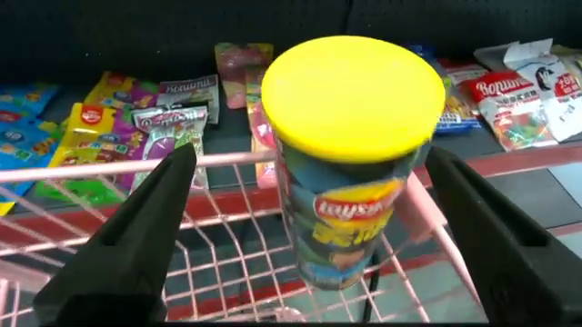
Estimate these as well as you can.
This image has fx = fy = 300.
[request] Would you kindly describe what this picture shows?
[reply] A gripper's two dark fingers are on either side of a cylindrical container of snacks above a wire basket, with colourful snack packets on a dark surface behind it.
[request] Camera-to-spot at pixel (x=19, y=131) range, in cm? Use a full sentence.
[reply] The spot at pixel (x=19, y=131) sits 41.1 cm from the camera.
[request] Depth comparison between the can near (x=350, y=182) and the spot at pixel (x=475, y=57): which is farther? Use a full sentence.
[reply] Checking the can near (x=350, y=182) against the spot at pixel (x=475, y=57), the farther from the camera turns out to be the spot at pixel (x=475, y=57).
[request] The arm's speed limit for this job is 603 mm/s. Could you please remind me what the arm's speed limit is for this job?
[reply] 603 mm/s
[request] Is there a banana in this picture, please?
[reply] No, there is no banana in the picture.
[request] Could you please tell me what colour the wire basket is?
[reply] The wire basket is pink.
[request] How far does the camera sit from the spot at pixel (x=534, y=203), in cm? Use a full sentence.
[reply] The spot at pixel (x=534, y=203) appears at a camera distance of 97.2 cm.
[request] How much is the distance from the can near (x=350, y=182) to the spot at pixel (x=500, y=84), in cm? Reply in plain English.
[reply] Straight-line distance, the can near (x=350, y=182) to the spot at pixel (x=500, y=84): 61.2 cm.
